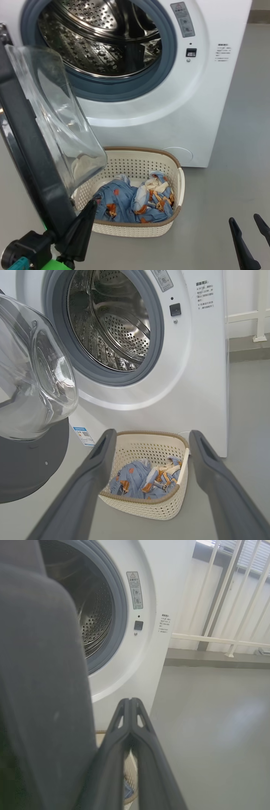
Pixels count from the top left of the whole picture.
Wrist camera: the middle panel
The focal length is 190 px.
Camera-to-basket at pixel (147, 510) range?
42.7 cm
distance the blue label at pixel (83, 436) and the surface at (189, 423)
45.2 cm
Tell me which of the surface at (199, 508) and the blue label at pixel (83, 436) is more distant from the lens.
The blue label at pixel (83, 436)
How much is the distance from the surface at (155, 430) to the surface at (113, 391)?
18.1 cm
